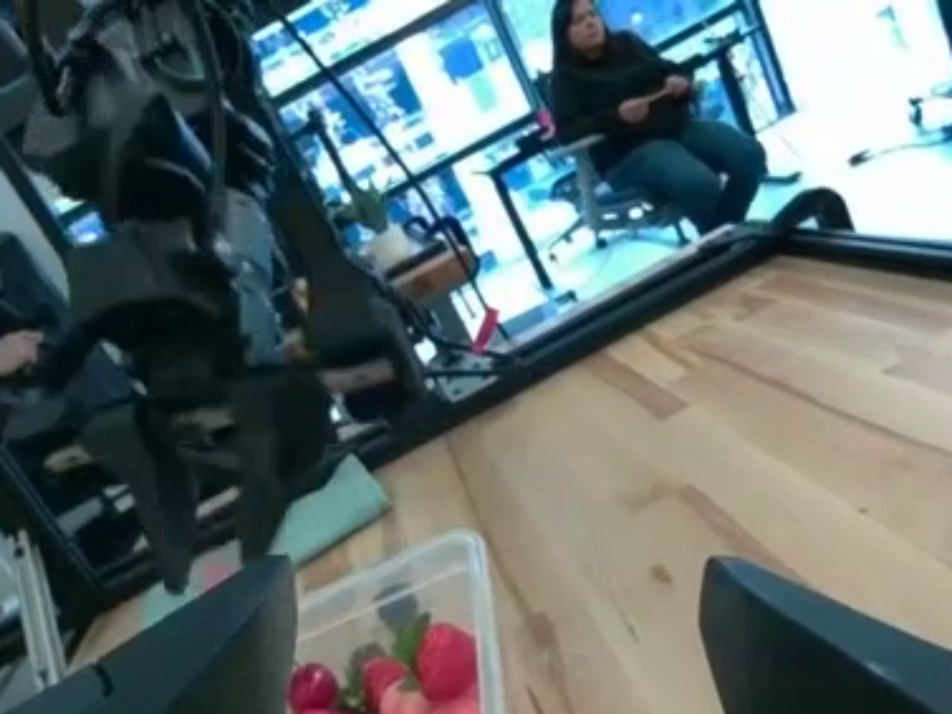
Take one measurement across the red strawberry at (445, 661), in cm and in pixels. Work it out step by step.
Real size ≈ 3.2 cm
Endpoints: (445, 624), (445, 700)
Size in the image = 700 - 624 = 76 px
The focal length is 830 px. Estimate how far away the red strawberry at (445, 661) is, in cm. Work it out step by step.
Distance = focal length · real size / size in the image = 830 · 3.2 / 76 = 34.9 cm
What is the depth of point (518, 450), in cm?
64.2
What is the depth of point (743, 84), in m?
3.991
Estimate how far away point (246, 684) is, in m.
0.083
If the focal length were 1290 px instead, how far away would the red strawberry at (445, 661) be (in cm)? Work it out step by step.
Distance = focal length · real size / size in the image = 1290 · 3.2 / 76 = 54.3 cm
